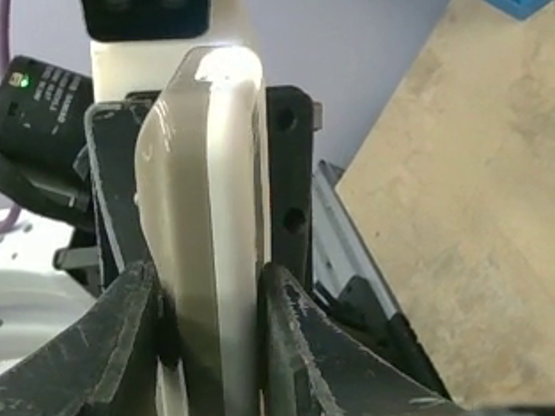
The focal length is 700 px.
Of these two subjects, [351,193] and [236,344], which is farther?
[351,193]

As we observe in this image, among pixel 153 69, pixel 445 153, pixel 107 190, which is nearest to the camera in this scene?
pixel 107 190

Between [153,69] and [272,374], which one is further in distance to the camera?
[153,69]

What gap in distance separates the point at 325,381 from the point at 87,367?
0.098ft

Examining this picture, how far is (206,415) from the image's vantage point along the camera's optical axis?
0.415ft

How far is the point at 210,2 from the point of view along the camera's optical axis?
0.226 m

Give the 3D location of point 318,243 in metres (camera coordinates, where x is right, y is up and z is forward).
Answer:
(0.040, -0.036, 0.718)

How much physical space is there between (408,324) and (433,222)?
83 mm

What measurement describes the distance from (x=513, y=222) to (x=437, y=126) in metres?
0.152

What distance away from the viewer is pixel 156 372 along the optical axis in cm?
12.1

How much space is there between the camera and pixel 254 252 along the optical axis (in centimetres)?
12.1

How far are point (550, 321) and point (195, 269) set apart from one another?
35.2cm

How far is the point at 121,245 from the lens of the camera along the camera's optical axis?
0.209m

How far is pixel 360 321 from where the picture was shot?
1.859 ft

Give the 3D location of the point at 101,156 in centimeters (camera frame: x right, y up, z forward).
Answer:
(-5.5, 1.6, 21.4)

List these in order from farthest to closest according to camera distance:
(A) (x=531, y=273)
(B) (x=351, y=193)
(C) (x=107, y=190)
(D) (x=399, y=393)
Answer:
(B) (x=351, y=193) → (A) (x=531, y=273) → (C) (x=107, y=190) → (D) (x=399, y=393)

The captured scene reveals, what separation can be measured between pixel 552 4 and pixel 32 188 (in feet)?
1.334

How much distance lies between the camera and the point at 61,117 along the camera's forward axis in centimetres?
29.4

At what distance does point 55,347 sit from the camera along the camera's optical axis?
0.095 meters

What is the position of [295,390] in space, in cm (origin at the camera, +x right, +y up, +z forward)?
(0.2, -2.2, 8.5)

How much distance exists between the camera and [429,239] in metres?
0.556

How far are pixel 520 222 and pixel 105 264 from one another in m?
0.323

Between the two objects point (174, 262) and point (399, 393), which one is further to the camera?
point (174, 262)
